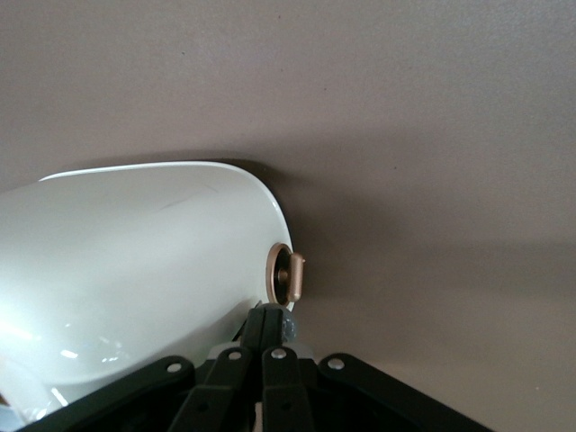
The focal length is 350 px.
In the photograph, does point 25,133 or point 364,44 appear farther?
point 25,133

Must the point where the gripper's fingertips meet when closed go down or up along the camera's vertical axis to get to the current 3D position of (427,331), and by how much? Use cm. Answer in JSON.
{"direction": "down", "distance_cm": 2.5}

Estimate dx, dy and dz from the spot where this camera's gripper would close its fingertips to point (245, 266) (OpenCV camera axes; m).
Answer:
(-0.013, -0.029, 0.015)

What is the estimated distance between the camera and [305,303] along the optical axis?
10.12 inches

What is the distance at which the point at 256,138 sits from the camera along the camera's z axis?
0.223m

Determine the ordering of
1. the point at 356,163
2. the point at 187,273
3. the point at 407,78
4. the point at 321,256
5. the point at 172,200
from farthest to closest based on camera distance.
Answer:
the point at 321,256, the point at 356,163, the point at 407,78, the point at 172,200, the point at 187,273

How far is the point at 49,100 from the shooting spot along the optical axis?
259mm

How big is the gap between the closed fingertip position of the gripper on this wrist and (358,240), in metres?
0.098

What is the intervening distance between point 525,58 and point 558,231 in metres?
0.096

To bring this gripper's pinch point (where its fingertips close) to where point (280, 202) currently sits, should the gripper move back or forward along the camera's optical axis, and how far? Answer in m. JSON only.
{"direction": "forward", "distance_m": 0.079}

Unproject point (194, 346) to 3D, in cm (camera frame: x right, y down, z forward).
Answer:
(-3.8, 5.1, 13.7)

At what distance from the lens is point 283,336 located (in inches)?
5.56

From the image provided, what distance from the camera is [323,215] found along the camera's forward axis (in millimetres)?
229

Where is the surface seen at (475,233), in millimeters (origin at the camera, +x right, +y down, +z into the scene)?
(109, 10, 205)

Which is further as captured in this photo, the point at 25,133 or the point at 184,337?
the point at 25,133

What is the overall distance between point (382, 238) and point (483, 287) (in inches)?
2.70

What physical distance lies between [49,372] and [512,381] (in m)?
0.264

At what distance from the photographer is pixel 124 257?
13.1 centimetres

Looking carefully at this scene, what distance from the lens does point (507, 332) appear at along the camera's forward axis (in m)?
0.221

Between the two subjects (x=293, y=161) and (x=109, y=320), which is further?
(x=293, y=161)

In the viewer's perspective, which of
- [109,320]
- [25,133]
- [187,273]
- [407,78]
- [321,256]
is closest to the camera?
[109,320]

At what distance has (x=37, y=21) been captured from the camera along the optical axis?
9.40 inches

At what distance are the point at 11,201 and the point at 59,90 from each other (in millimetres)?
130

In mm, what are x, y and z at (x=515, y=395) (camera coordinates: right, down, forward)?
(152, 122, 234)

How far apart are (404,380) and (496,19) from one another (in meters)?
0.237

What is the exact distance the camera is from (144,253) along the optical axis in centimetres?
13.6

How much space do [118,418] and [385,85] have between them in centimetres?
18.8
